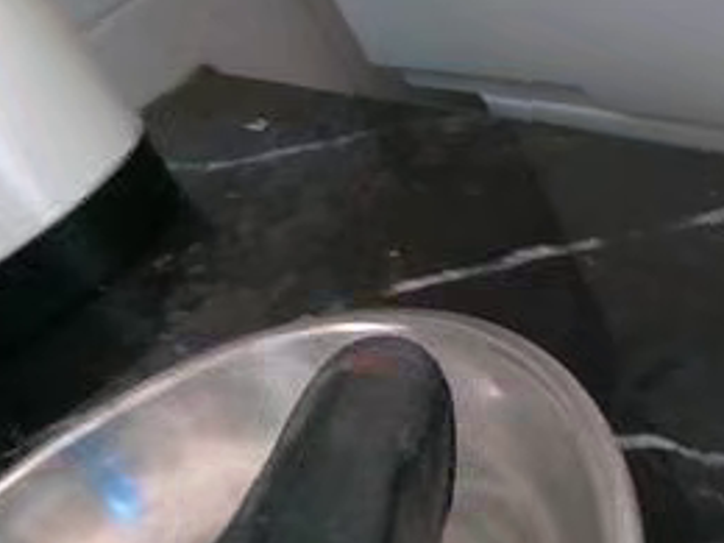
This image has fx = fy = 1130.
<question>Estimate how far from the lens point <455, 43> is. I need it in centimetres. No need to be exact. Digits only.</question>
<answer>48</answer>
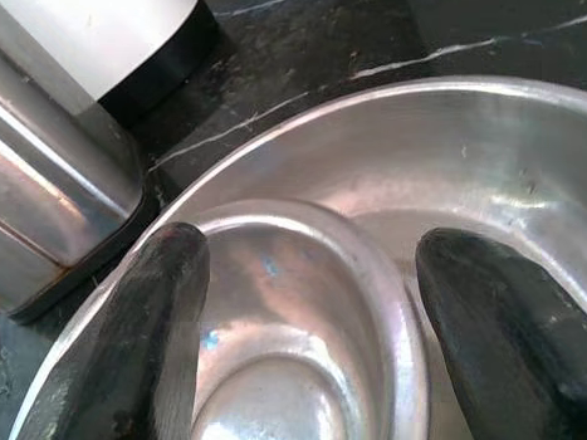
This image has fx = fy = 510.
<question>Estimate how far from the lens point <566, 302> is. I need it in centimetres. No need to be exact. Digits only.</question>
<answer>7</answer>
